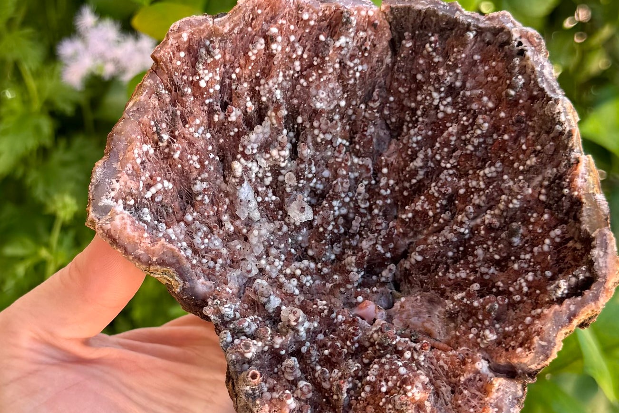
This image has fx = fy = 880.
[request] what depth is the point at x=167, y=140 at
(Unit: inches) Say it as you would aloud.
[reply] Ten inches
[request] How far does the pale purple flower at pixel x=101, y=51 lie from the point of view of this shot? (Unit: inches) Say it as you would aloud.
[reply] Fourteen inches
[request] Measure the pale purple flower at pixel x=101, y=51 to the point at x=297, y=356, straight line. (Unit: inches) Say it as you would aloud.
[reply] Seven inches
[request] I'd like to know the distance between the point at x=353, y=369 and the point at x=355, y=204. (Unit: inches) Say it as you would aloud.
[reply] Two inches
